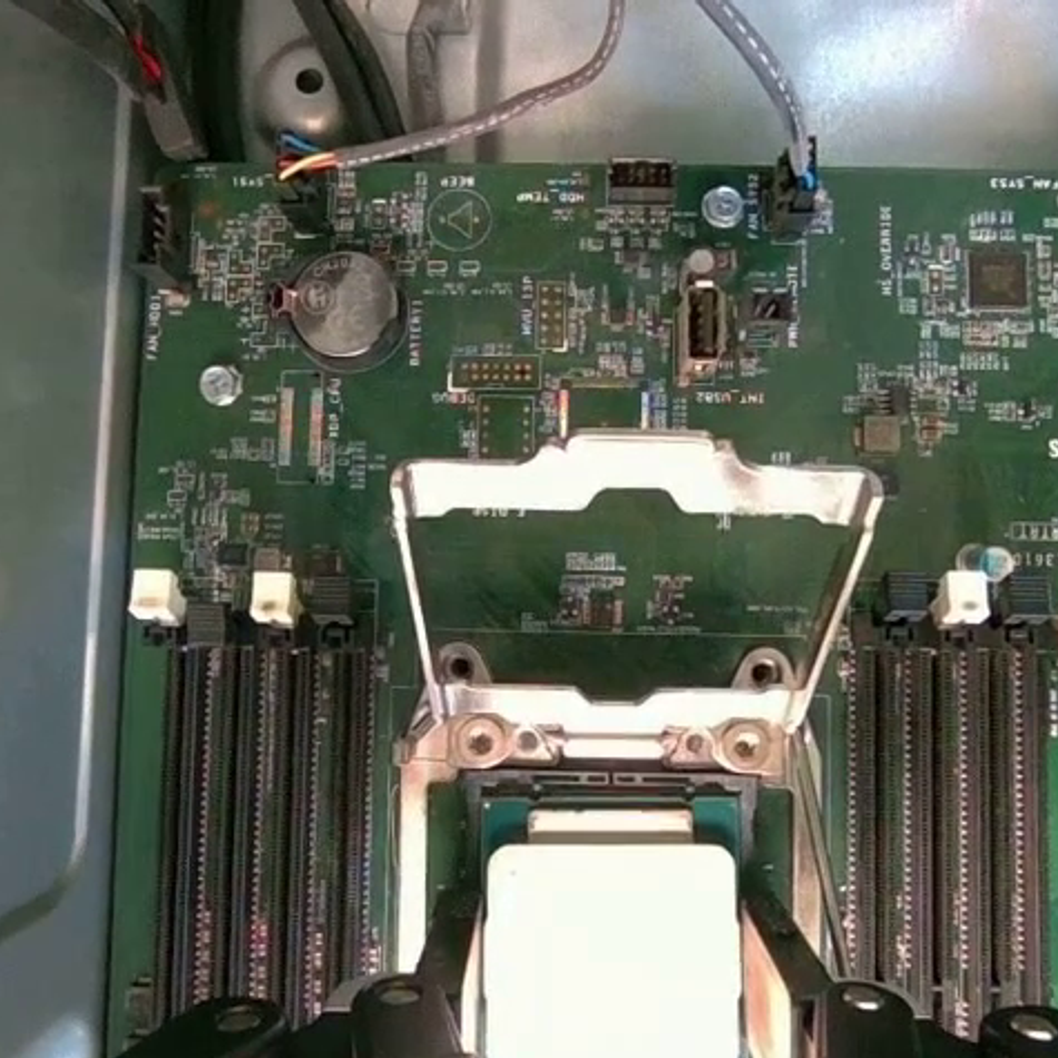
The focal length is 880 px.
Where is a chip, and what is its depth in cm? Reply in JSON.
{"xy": [994, 268], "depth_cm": 16.5}
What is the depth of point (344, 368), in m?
0.165
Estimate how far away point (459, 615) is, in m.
0.162
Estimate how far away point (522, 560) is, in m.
0.163
